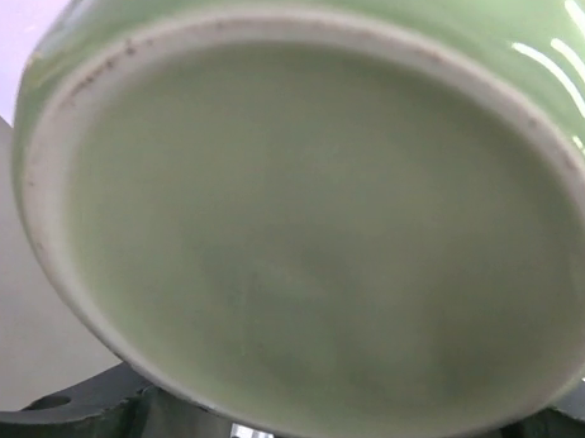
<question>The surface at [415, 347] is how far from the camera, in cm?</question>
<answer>Close to 7.2 centimetres.</answer>
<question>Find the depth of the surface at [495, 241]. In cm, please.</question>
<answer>The camera is 5.9 centimetres from the surface at [495, 241].</answer>
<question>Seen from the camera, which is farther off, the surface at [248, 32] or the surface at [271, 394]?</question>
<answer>The surface at [271, 394] sits farther back.</answer>
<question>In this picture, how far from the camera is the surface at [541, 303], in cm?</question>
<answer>About 6.0 centimetres from the camera.</answer>
